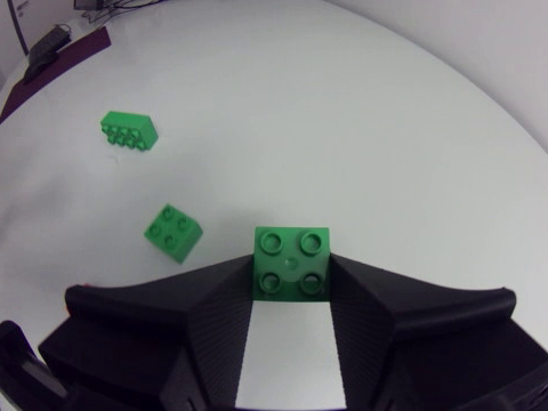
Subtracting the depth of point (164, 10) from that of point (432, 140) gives -10.2 inches.
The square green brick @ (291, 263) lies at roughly 4.2 inches from the camera.
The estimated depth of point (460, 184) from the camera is 8.6 inches.
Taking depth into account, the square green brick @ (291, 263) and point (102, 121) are 9.7 inches apart.
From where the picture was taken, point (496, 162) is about 9.2 inches away.
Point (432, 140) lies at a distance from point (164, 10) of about 27.8 inches.
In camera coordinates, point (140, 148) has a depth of 9.2 inches.
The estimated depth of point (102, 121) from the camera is 8.7 inches.
